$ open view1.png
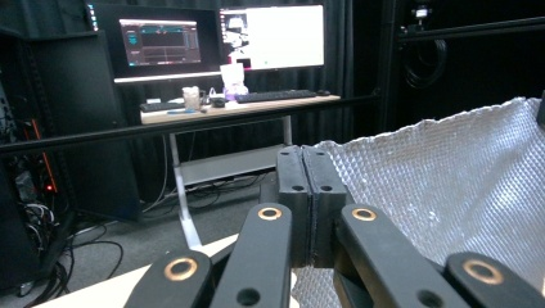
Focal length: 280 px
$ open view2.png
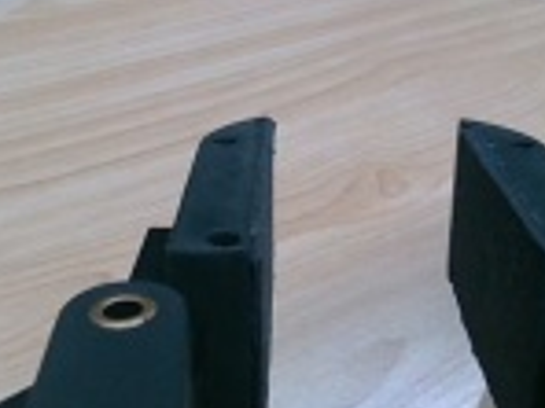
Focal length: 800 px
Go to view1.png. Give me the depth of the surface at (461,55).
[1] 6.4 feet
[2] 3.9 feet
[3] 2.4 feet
[2] 3.9 feet
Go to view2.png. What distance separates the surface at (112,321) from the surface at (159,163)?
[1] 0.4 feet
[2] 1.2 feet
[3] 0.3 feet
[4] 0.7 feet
[4] 0.7 feet
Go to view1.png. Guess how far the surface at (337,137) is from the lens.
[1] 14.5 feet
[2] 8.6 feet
[2] 8.6 feet
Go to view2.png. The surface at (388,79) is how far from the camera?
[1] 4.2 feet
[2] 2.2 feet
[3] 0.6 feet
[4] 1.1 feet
[4] 1.1 feet
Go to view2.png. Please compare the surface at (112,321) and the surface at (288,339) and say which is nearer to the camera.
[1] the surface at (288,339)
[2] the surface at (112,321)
[2] the surface at (112,321)
